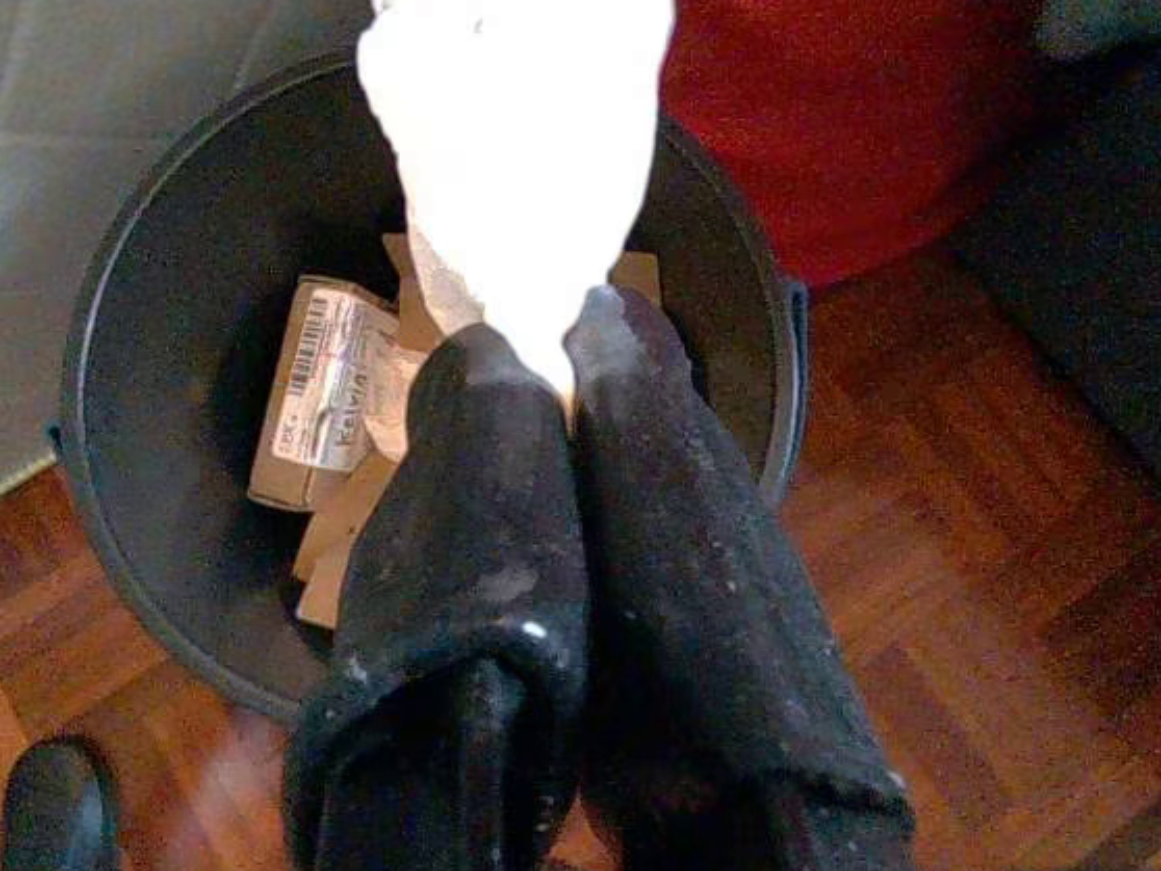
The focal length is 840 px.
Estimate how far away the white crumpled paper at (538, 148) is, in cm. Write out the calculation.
Physical size ≈ 3.1 cm
Edge pixels: (380, 124), (650, 165)
Size in the image = √((650 − 380)² + (165 − 124)²) = 273 px
Distance from the camera = focal length × physical size / size in the image = 840 × 3.1 / 273 = 9.5 cm
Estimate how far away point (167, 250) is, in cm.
36.4
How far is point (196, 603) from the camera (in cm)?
35.0
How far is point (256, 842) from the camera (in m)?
0.55
